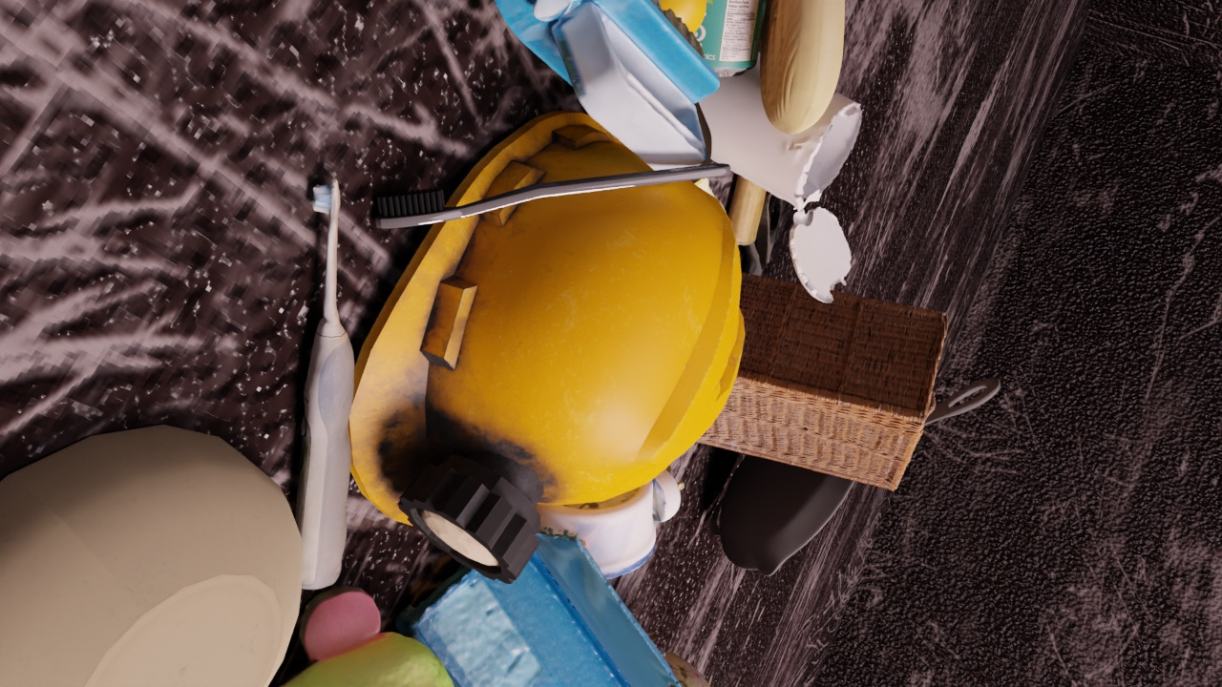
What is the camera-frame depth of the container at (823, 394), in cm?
72.8
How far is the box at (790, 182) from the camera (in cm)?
60.3
